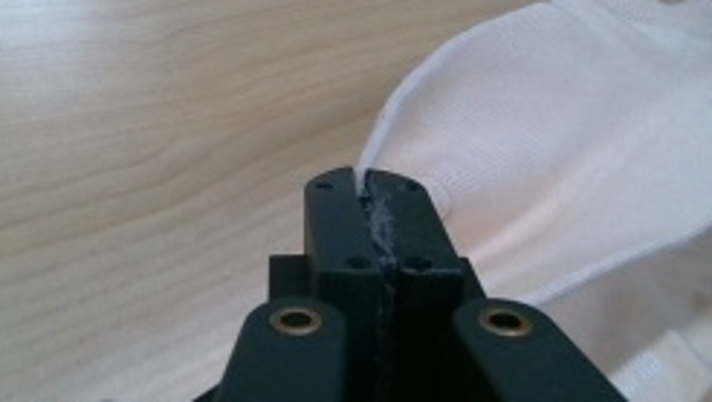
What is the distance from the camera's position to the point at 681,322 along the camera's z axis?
8.63 inches

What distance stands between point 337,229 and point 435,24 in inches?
8.63

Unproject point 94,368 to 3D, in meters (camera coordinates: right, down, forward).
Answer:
(-0.065, 0.041, 0.148)

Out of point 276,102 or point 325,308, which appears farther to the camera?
point 276,102

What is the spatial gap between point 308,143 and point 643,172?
0.105 metres

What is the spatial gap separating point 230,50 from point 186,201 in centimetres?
7.4

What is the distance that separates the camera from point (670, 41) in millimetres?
197

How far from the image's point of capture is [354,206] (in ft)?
0.327

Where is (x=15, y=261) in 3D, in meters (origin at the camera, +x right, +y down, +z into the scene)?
(-0.090, 0.016, 0.158)

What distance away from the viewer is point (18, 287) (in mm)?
154

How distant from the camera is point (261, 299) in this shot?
0.577ft

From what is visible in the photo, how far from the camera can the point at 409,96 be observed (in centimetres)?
14.6

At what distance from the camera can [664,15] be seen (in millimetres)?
201

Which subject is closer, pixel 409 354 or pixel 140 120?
pixel 409 354

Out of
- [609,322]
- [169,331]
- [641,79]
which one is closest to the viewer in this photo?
[169,331]

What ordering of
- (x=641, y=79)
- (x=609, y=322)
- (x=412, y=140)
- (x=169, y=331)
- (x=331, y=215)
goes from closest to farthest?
(x=331, y=215) → (x=412, y=140) → (x=169, y=331) → (x=641, y=79) → (x=609, y=322)

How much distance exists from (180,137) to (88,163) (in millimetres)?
31

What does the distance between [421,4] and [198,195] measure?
0.525ft

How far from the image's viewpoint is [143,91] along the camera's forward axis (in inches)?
8.24

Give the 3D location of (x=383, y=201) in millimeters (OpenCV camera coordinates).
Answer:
(4, 0, 102)

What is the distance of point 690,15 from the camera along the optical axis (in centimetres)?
20.6

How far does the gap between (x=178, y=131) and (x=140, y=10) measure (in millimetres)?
63

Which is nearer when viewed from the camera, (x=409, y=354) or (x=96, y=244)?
(x=409, y=354)
